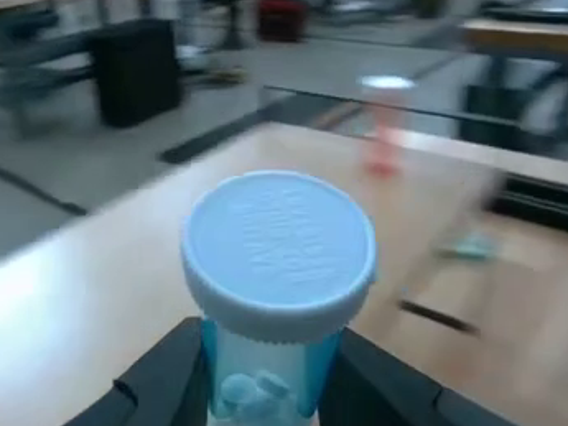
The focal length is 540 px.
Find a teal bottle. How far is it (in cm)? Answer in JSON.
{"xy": [270, 323], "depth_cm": 7.3}
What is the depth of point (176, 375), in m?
0.078
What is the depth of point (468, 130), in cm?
175.1
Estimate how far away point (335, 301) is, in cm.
7.3
